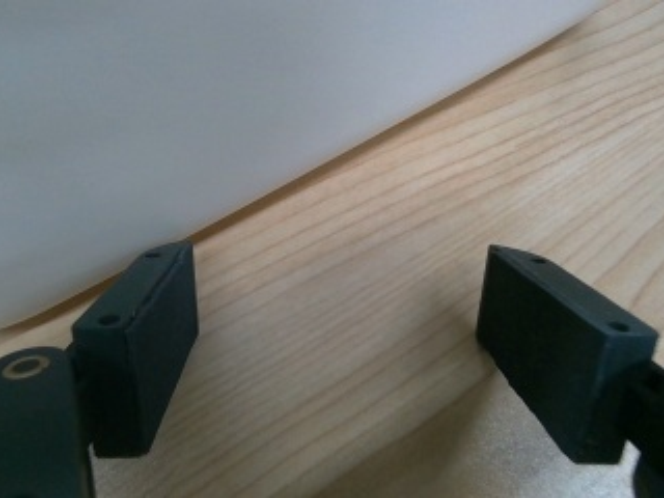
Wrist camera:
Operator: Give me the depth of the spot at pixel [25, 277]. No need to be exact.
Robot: About 3 in
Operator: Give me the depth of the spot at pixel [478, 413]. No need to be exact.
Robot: About 4 in
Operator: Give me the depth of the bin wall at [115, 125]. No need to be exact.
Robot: About 3 in
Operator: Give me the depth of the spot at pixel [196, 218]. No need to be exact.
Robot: About 4 in
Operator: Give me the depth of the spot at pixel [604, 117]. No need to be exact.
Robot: About 6 in
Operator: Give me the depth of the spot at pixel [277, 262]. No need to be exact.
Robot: About 4 in
